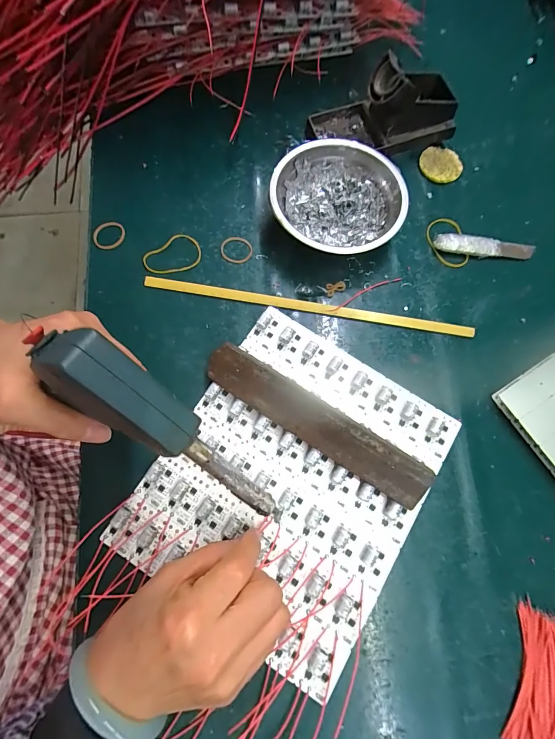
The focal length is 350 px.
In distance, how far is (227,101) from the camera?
0.390m

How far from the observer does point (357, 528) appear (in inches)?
11.12

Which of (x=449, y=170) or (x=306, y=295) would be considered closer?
(x=306, y=295)

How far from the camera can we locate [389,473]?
275 mm

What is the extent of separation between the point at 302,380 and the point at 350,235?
0.517 feet

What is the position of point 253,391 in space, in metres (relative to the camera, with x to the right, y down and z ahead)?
(-0.020, 0.018, 0.290)

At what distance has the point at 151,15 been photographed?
34.5cm

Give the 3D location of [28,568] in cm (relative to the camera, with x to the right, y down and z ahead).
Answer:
(-20.6, 16.5, 28.9)

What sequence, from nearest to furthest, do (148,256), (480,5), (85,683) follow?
(85,683)
(148,256)
(480,5)

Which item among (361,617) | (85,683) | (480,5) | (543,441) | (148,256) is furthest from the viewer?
(480,5)

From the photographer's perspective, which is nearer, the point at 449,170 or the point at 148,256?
the point at 148,256

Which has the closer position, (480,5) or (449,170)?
(449,170)

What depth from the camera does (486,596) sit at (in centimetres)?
27.5

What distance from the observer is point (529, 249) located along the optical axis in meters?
0.363

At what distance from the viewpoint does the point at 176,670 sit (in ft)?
0.601

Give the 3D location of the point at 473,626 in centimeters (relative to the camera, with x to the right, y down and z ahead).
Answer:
(15.2, 19.9, 26.9)

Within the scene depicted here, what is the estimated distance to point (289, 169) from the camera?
0.345 meters

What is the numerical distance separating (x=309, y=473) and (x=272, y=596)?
0.328 feet

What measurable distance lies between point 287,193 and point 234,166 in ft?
0.250

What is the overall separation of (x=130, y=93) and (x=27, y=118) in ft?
0.389

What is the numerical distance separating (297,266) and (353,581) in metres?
0.280

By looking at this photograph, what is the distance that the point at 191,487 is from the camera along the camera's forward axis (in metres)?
0.283

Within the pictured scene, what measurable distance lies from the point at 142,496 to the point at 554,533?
0.343m
